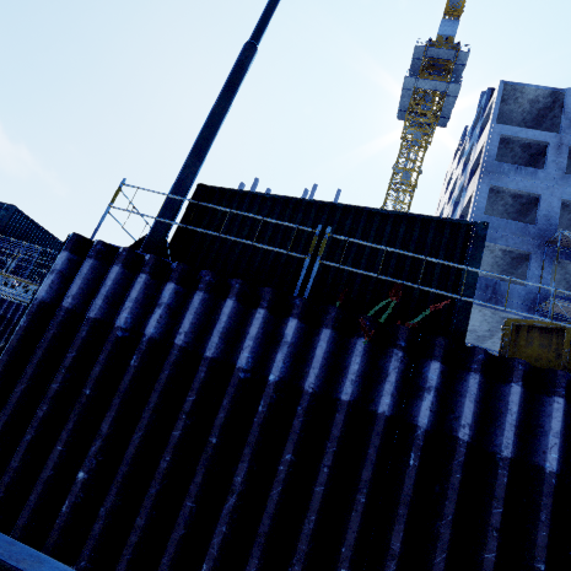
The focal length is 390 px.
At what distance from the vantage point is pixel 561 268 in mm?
23527

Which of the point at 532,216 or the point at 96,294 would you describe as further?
the point at 532,216

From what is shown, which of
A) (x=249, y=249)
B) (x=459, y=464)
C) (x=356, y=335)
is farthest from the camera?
(x=249, y=249)

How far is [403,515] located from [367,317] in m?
2.47

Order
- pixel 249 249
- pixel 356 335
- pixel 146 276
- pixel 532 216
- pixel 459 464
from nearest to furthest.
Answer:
1. pixel 459 464
2. pixel 356 335
3. pixel 146 276
4. pixel 249 249
5. pixel 532 216

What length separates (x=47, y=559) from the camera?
9.70 feet

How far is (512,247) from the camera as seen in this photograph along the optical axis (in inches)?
889

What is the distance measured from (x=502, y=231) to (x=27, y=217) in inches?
1156

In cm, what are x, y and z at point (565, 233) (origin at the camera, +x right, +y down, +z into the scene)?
(1456, -263, 2071)

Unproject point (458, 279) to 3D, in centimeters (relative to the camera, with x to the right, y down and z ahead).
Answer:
(294, -9, 673)

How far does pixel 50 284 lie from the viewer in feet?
20.7

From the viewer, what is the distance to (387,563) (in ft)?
14.4

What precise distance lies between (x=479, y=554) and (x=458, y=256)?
14.5 feet

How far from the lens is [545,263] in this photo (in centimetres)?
2200

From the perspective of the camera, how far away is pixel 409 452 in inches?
190

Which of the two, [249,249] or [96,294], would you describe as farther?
[249,249]

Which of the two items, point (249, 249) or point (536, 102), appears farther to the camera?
point (536, 102)

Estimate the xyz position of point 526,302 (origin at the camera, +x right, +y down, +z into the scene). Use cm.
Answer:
(1295, 98, 2126)

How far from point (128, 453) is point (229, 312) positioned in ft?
7.62

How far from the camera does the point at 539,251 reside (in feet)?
73.2

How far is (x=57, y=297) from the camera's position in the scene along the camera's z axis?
6.33 meters

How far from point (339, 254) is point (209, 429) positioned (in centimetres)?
393

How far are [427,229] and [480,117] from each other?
30.2m
